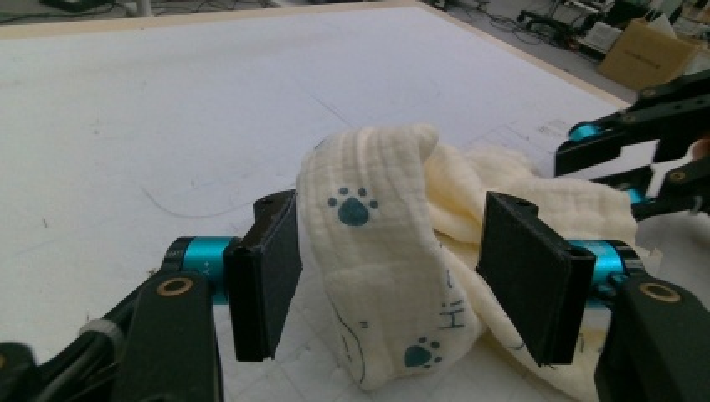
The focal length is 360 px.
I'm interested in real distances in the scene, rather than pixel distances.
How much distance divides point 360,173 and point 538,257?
2.02 inches

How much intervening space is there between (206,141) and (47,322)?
12.6 cm

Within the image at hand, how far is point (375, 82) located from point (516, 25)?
3378 millimetres

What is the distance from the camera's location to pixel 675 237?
0.854ft

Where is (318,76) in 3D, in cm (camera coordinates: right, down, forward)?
(-3.2, -11.1, 32.3)

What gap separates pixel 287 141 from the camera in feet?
0.805

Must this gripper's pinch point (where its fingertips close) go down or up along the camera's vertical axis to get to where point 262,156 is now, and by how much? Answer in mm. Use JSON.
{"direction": "up", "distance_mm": 35}

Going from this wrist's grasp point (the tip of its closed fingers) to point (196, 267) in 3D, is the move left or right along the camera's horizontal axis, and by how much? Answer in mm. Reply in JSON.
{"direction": "left", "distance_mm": 42}

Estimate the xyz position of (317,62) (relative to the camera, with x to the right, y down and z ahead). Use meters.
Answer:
(-0.036, -0.130, 0.341)

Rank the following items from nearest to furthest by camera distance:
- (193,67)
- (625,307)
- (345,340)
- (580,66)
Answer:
1. (625,307)
2. (345,340)
3. (193,67)
4. (580,66)

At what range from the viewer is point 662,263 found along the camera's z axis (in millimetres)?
236

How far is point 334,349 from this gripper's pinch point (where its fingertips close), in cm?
6.9

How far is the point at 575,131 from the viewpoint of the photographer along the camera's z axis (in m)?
0.231

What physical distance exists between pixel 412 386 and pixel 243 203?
0.405ft

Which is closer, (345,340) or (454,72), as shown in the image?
(345,340)

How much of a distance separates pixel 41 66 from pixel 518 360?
0.346 metres

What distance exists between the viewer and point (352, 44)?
0.392 metres

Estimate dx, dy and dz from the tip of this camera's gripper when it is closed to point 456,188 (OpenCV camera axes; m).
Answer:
(0.040, -0.014, 0.066)

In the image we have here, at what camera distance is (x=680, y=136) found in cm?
21.4

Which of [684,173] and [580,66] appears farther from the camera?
[580,66]

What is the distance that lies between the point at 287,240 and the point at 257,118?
0.628ft

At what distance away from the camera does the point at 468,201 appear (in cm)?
17.6

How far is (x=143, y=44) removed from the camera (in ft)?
0.987

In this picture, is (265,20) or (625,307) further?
(265,20)

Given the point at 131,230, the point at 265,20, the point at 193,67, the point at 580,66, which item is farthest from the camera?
the point at 580,66

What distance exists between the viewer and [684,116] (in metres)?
0.207

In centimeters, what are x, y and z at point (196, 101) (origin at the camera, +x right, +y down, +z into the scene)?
(-11.3, -7.1, 25.7)
